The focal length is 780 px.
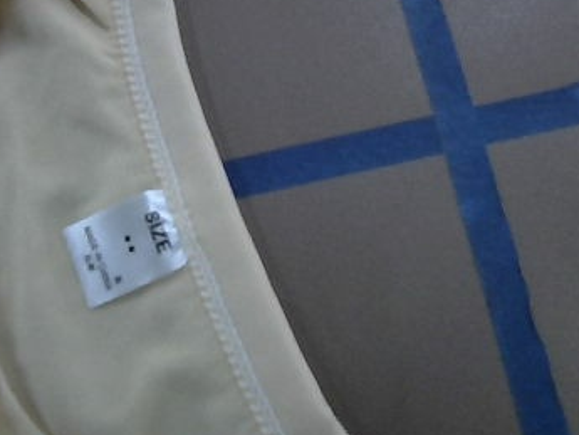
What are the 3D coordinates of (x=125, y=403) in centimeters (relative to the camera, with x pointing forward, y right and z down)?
(17.6, -3.7, 4.1)

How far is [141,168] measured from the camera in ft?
0.609

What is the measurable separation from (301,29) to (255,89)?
0.020 metres

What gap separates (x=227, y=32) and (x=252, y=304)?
0.227ft

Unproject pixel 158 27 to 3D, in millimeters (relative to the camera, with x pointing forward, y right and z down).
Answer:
(195, -33, -48)

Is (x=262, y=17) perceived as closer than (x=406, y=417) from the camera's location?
No

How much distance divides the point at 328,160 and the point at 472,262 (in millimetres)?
41

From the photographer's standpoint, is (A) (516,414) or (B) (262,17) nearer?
(A) (516,414)

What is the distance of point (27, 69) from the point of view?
0.195 m

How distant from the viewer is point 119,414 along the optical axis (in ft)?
0.575

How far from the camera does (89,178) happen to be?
0.186 metres

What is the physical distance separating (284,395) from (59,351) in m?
0.053

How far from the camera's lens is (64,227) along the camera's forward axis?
0.605 feet

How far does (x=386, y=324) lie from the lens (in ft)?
0.583

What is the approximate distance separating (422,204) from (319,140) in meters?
0.029

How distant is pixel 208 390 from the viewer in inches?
6.88

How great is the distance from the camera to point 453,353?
0.176 meters

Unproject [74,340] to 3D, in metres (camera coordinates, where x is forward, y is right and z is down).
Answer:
(0.179, -0.049, 0.028)

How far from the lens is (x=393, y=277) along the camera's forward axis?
0.590 feet

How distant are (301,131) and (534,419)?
0.271 feet
